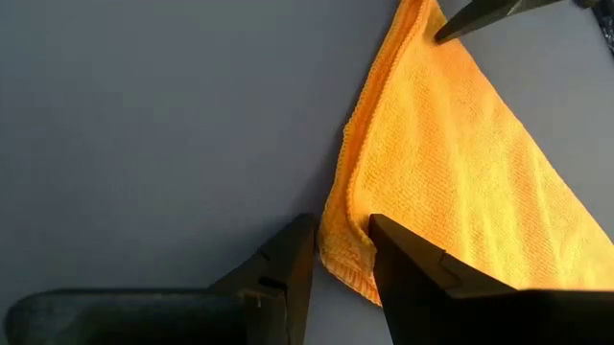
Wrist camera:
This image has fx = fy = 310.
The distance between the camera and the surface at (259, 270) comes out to 2.5 inches.
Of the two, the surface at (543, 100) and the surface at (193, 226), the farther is the surface at (543, 100).
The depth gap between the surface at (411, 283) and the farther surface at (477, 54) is 4.0 inches.
